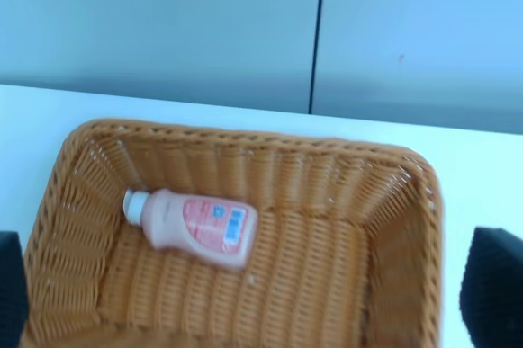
The basket located at (341, 272) is positioned to the gripper's right.
The basket located at (341, 272) has a depth from the camera of 45 centimeters.
The lateral move that lines the hand up with the pink bottle located at (211, 228) is 2 centimeters to the left.
The gripper's remaining advance to be level with the pink bottle located at (211, 228) is 28 centimeters.
